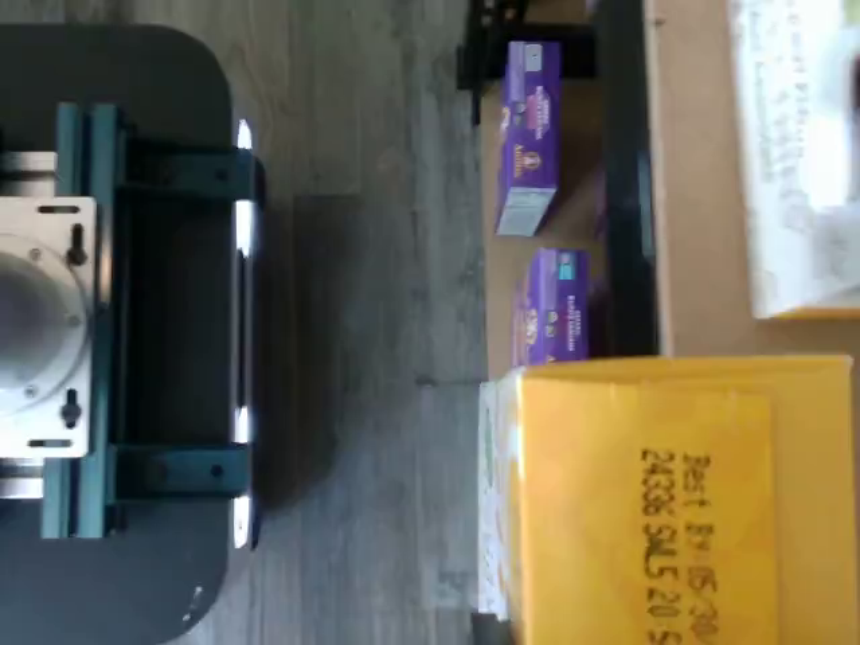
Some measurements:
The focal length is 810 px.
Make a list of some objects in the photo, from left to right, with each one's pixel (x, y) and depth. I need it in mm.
1. purple box: [528, 176]; 753 mm
2. purple box: [551, 301]; 738 mm
3. white and yellow box: [797, 77]; 236 mm

